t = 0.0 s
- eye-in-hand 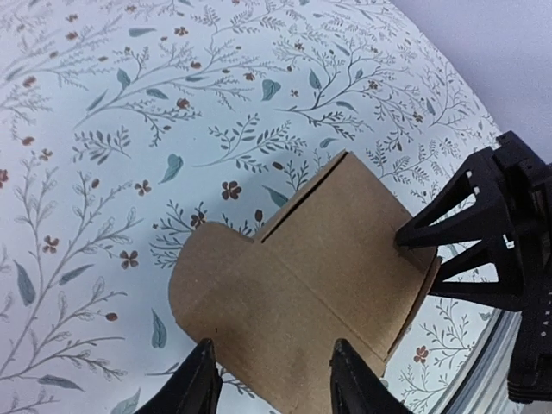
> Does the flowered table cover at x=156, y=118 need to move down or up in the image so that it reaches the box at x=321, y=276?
down
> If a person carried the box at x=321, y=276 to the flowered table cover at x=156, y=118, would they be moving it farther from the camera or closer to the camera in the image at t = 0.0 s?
farther
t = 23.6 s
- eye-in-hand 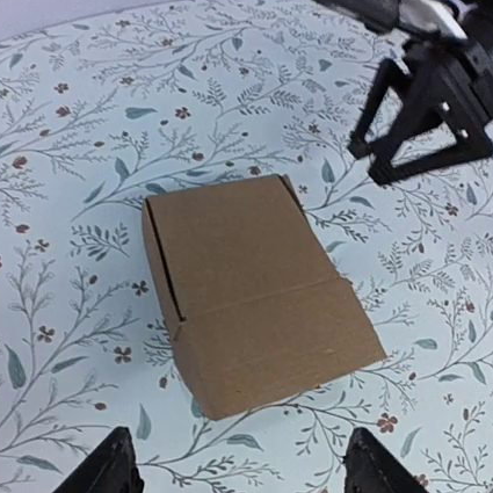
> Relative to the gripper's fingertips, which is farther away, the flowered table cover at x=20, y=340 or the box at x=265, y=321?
the flowered table cover
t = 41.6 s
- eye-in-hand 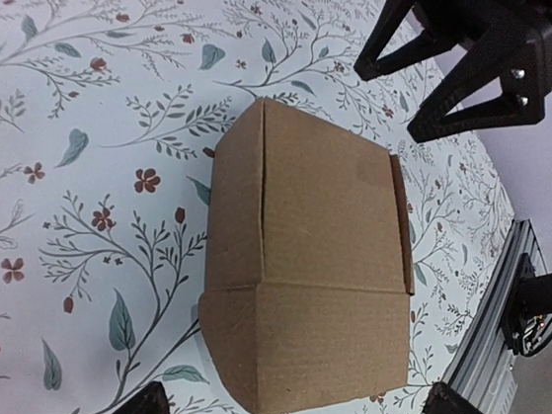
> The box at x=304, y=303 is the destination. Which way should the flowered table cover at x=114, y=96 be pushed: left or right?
right
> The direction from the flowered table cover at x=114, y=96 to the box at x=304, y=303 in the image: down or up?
down
